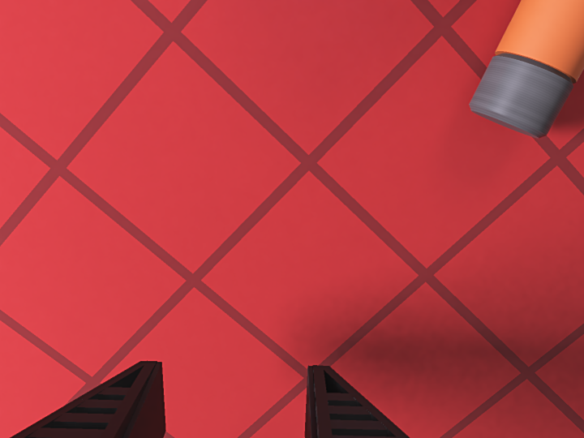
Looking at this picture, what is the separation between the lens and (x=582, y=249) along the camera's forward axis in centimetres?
11.8

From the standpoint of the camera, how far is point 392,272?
0.392ft

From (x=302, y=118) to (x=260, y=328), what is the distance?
53mm

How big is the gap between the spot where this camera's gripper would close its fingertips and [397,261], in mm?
49

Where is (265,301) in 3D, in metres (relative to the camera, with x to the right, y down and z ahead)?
(-0.006, 0.020, 0.121)

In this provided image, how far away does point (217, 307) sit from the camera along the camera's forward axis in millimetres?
122

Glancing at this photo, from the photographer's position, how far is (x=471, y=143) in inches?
4.35

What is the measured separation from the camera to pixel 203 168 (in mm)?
111

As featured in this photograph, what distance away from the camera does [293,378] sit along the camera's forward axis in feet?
0.420

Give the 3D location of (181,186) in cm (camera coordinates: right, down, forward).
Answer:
(-2.5, -0.7, 11.3)

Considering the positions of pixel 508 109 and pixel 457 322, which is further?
pixel 457 322

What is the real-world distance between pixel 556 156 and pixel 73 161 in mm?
109

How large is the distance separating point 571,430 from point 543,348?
28 millimetres

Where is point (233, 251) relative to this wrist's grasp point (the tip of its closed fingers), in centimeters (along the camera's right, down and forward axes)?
(-0.2, -2.9, 1.5)

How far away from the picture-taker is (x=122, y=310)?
12.2 centimetres

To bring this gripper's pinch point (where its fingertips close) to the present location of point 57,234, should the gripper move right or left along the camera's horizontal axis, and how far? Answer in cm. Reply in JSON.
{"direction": "left", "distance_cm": 4.3}

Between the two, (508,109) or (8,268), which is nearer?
(508,109)

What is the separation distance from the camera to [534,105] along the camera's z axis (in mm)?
92

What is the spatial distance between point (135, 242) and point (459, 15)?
87 mm

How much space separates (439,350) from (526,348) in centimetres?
2.2

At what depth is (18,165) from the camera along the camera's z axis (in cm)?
11.1

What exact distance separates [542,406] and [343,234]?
73mm

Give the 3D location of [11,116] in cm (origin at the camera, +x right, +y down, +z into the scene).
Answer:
(-6.1, -2.2, 10.8)
